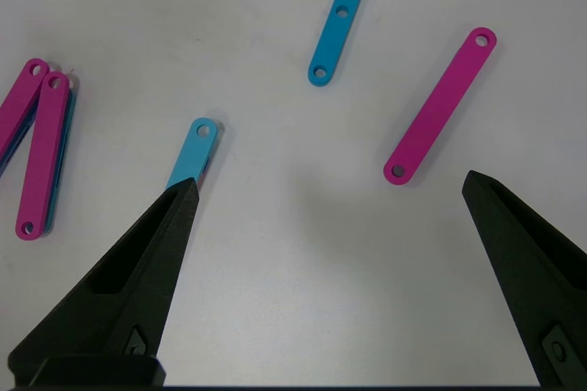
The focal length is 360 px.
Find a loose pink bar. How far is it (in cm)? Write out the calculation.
Pixel: (437, 108)
Edge pixels: (391, 183), (488, 29)
Size in the image = √((488 - 391)² + (183 - 29)²) = 182 px
Actual size ≈ 13.0 cm
Depth = focal length × actual size / size in the image = 360 × 13.0 / 182 = 25.7 cm
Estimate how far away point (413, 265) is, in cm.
24.4
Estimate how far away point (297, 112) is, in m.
0.264
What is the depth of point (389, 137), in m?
0.257
